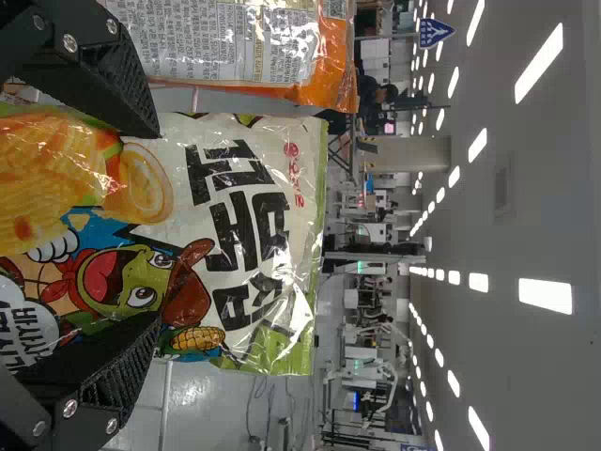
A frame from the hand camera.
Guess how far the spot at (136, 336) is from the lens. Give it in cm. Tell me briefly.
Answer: The spot at (136, 336) is at a depth of 13.6 cm.
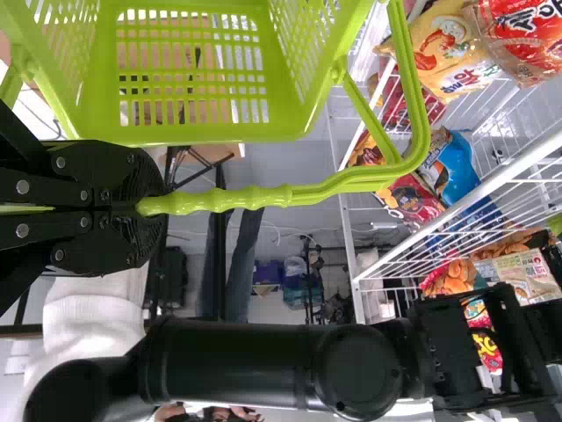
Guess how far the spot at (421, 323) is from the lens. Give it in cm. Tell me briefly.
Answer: The spot at (421, 323) is at a depth of 31.2 cm.
